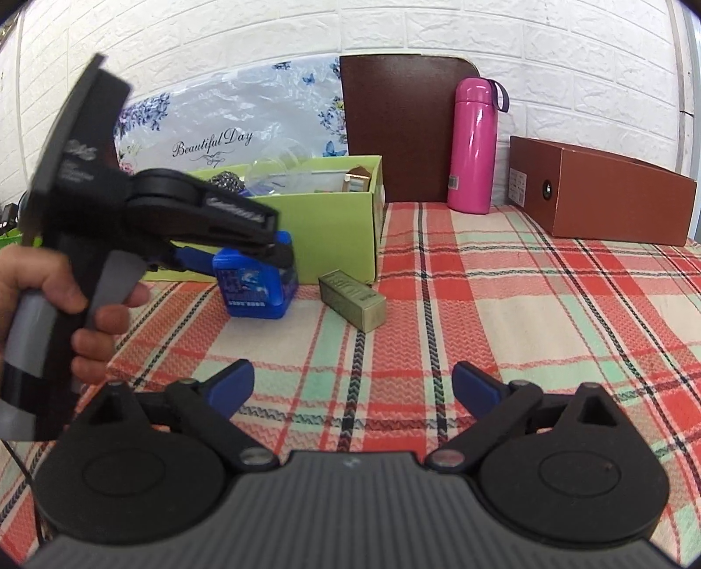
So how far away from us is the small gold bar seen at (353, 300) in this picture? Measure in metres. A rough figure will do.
Roughly 0.24 m from the viewpoint.
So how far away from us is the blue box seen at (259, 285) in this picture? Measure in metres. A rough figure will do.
Roughly 0.24 m from the viewpoint.
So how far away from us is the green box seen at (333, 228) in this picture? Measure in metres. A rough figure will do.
Roughly 0.27 m from the viewpoint.
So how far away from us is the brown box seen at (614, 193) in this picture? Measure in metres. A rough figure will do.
Roughly 0.29 m from the viewpoint.
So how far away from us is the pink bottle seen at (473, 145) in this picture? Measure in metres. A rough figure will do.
Roughly 0.39 m from the viewpoint.
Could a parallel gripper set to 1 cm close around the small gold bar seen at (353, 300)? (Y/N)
N.
